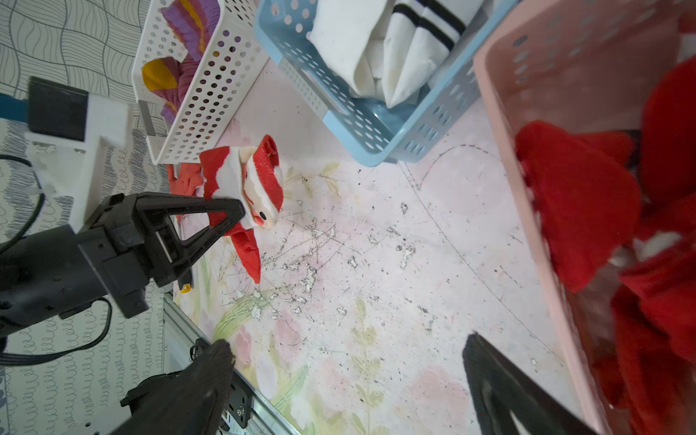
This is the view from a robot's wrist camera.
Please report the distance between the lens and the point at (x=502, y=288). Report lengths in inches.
Approx. 8.0 in.
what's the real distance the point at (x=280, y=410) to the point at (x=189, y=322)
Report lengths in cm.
Approx. 32.5 cm.
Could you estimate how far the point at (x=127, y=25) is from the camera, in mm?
Approx. 515 mm.
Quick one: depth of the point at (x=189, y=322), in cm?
Approx. 57.2 cm.
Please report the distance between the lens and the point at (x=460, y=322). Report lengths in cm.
Approx. 22.4 cm.
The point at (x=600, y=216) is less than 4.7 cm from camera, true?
Nope.
